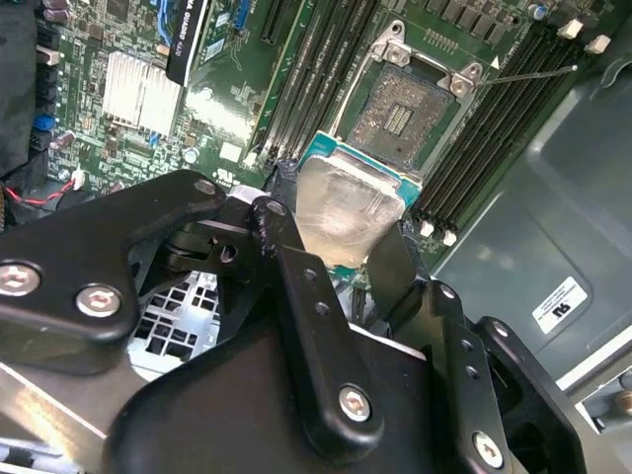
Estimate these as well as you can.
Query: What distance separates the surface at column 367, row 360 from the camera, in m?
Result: 0.081 m
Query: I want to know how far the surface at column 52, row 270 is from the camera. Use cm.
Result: 6.1 cm
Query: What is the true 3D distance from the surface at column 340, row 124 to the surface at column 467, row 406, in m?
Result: 0.215 m
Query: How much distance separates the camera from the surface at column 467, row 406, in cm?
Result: 7.4 cm
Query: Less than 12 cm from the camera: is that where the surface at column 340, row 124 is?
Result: nope
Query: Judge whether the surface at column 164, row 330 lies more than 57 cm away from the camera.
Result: nope
